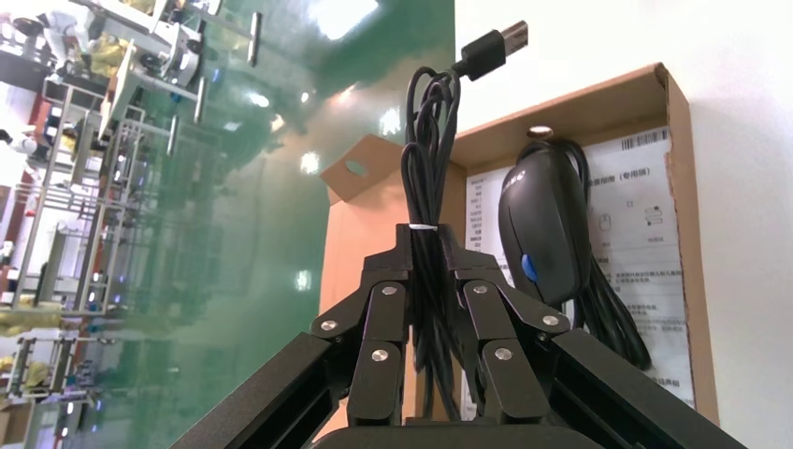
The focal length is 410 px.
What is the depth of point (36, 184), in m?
4.10
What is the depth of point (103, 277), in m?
4.22
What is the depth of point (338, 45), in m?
2.05
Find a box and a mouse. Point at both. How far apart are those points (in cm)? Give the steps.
Box: at (634, 103), depth ~ 25.1 cm
Mouse: at (543, 229), depth ~ 24.9 cm
Gap in the image plane ~ 9.8 cm
Depth gap = 25.1 - 24.9 = 0.2 cm
Total distance = sqrt(gap in the image plane**2 + depth gap**2) = sqrt(9.8**2 + 0.2**2) = 9.8 cm
